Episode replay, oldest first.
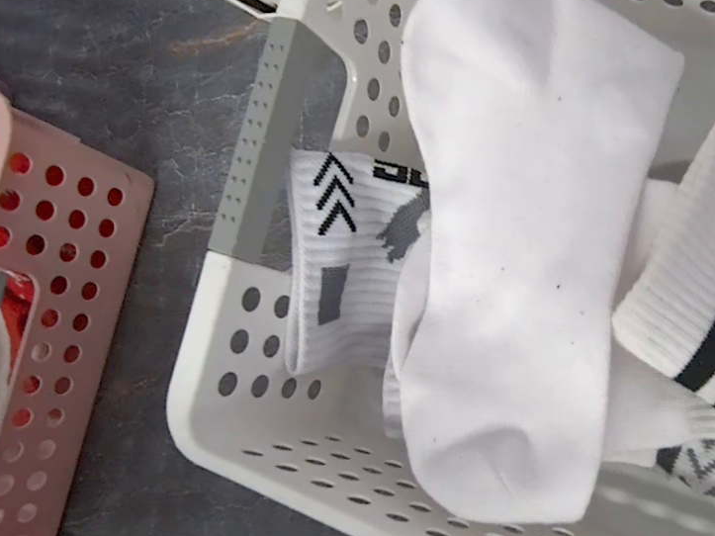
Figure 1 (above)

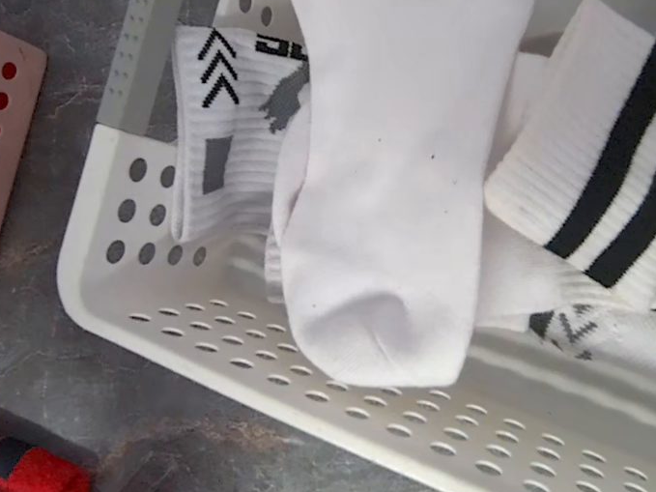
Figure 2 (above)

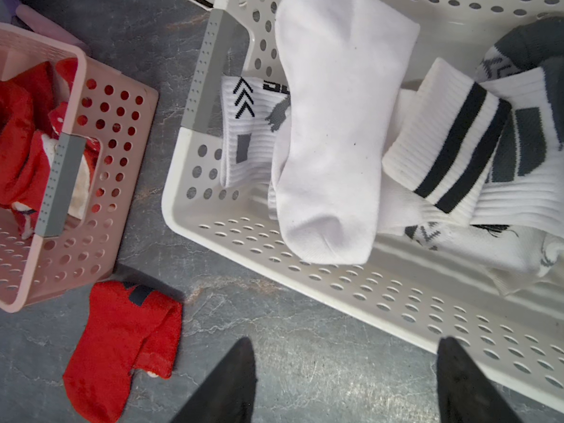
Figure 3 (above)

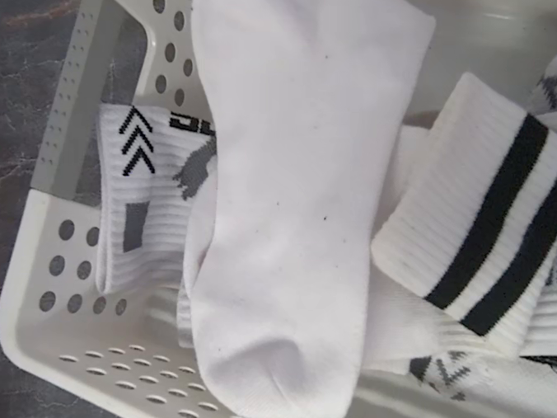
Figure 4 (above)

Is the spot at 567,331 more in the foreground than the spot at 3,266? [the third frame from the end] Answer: yes
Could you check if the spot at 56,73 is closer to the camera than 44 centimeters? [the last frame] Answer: yes
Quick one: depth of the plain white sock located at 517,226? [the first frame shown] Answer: ~20.9 centimeters
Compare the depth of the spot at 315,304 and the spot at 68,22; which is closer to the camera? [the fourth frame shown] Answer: the spot at 315,304
